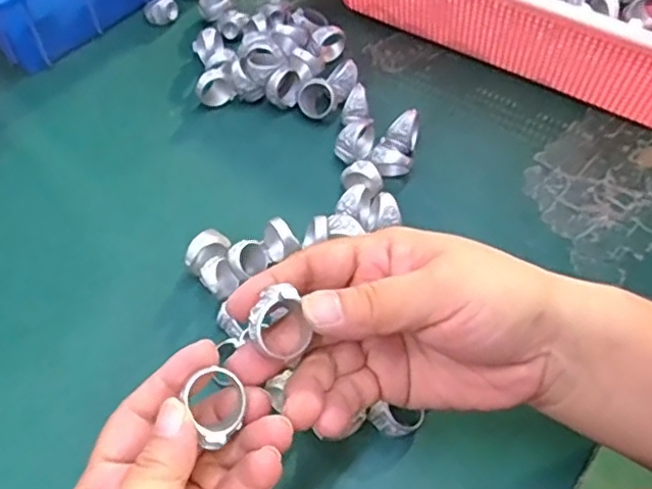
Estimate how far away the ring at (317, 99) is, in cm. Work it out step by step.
Edge pixels: (317, 78), (317, 121)
Actual size ≈ 2.9 cm
Size in pixels = 121 - 78 = 43 px
Focal length ≈ 640 px
Depth = focal length · actual size / size in pixels = 640 · 2.9 / 43 = 43.2 cm
